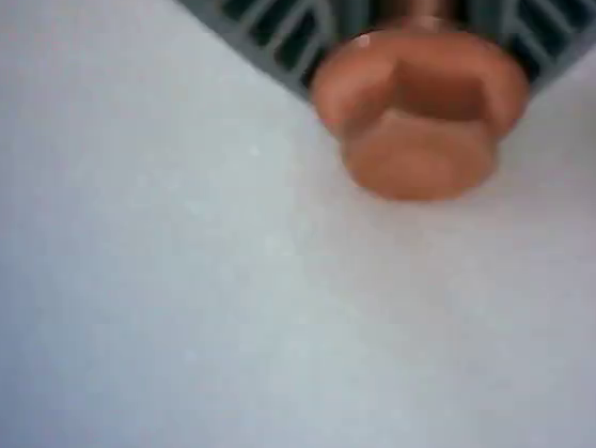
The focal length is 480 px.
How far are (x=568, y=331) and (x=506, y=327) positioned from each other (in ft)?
0.060

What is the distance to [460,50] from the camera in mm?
69

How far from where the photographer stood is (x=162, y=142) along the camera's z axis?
128mm

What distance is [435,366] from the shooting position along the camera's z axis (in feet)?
0.508

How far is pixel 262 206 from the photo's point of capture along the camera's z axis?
13.4cm

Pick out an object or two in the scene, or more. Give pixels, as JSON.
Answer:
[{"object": "copper bolt", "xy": [418, 110]}]

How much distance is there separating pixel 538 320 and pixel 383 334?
4.5 cm

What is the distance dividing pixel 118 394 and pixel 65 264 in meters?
0.054

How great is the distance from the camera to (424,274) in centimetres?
14.0

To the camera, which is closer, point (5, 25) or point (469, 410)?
point (5, 25)

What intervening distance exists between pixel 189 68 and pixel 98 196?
46mm

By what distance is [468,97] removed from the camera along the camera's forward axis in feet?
0.233

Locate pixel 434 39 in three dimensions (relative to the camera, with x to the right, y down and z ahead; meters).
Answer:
(0.019, -0.026, 0.069)

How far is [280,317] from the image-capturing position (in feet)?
0.493

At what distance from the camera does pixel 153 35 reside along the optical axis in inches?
4.58

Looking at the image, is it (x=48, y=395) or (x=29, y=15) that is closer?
(x=29, y=15)

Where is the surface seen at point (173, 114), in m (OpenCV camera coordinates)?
(-0.032, -0.028, 0.124)
